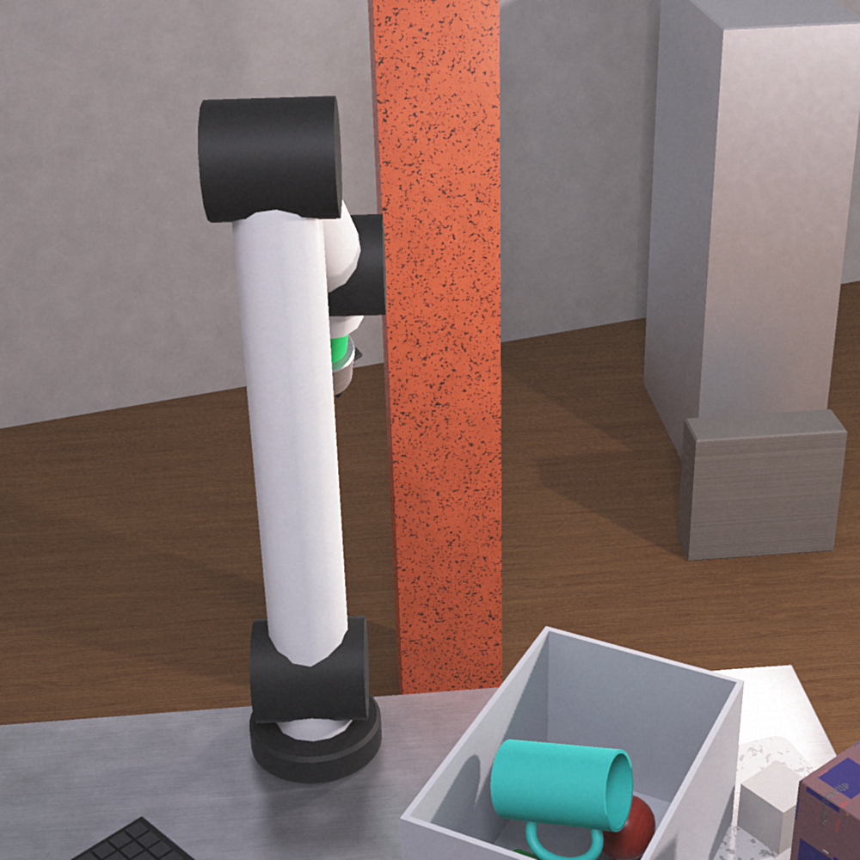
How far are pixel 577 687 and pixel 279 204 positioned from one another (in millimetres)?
561

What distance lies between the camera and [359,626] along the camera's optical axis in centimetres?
151.5

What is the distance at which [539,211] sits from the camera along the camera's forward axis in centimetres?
416.6

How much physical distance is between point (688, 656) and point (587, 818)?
173.8cm

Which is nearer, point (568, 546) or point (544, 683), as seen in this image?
point (544, 683)

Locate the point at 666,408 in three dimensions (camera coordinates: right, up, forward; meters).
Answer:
(0.599, 0.055, 3.780)

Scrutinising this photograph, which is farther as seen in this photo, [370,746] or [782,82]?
[782,82]

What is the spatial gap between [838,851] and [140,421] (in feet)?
9.727

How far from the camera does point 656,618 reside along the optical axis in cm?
308.2

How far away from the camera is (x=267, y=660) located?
1490 mm

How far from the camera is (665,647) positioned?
299.5cm

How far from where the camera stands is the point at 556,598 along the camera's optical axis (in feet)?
10.361

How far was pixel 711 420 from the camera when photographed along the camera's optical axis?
320.1 centimetres

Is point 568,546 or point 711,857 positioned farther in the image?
point 568,546

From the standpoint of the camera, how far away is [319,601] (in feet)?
4.788

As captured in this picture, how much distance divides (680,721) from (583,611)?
168.7 centimetres

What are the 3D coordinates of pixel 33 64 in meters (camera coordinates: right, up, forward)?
(-0.937, 0.866, 3.542)

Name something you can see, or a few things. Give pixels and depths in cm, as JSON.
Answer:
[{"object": "mug", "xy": [562, 789], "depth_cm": 127.8}]
